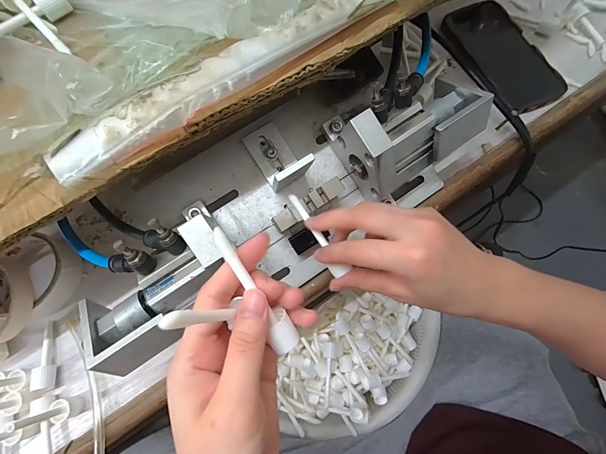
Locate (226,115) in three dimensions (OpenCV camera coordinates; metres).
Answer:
(-0.053, -0.077, 0.209)

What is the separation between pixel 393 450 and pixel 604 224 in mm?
1272

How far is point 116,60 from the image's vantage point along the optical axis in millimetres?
224

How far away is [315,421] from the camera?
1.421 ft

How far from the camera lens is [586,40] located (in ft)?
1.27

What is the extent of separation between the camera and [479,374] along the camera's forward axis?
38.2 centimetres

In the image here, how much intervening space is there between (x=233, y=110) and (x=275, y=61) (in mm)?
44

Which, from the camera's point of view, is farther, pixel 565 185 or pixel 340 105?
pixel 565 185

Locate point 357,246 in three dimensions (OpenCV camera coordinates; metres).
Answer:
(0.038, 0.013, 0.212)

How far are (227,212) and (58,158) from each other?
13.1 cm

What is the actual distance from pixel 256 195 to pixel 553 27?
1.449ft

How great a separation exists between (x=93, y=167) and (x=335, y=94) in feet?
0.73

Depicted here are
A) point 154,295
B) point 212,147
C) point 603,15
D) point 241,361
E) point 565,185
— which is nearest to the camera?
point 241,361

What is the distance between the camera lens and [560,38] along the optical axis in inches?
15.79

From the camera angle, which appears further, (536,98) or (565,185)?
(565,185)

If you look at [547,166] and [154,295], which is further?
[547,166]

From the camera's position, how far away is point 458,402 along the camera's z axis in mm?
374

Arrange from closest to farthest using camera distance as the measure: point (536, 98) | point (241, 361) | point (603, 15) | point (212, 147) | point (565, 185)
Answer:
point (241, 361), point (212, 147), point (536, 98), point (603, 15), point (565, 185)

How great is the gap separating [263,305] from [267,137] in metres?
0.18

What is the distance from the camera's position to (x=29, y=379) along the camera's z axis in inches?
11.05

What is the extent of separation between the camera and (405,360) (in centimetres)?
44.7

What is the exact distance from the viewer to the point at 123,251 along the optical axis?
0.682 feet

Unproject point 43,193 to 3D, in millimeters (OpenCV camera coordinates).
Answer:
(-171, -22, 199)
